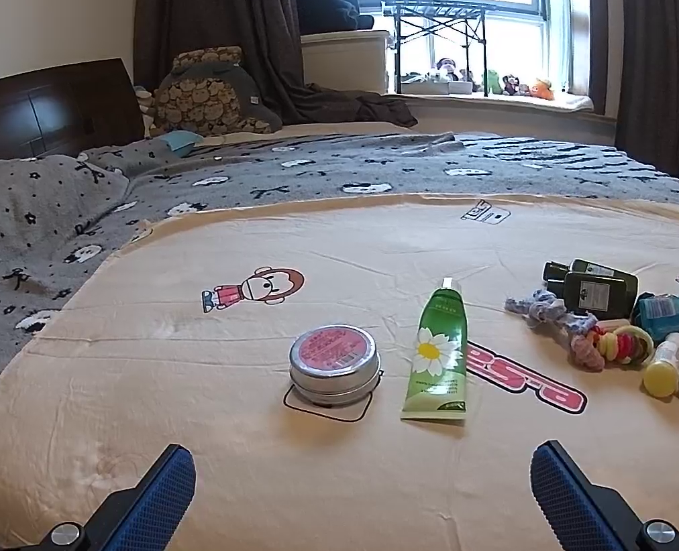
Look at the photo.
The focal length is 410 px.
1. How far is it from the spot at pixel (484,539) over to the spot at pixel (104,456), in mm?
approx. 275 millimeters
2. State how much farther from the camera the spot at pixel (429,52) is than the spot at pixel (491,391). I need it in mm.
approx. 1884 millimeters
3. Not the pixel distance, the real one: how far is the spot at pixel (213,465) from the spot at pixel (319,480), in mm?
approx. 75 millimeters
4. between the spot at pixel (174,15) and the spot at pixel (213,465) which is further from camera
the spot at pixel (174,15)
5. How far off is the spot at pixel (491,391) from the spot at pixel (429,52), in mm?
approx. 2396 millimeters
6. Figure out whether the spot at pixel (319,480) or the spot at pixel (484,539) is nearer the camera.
the spot at pixel (484,539)
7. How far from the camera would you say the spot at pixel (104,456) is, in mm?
approx. 259 millimeters
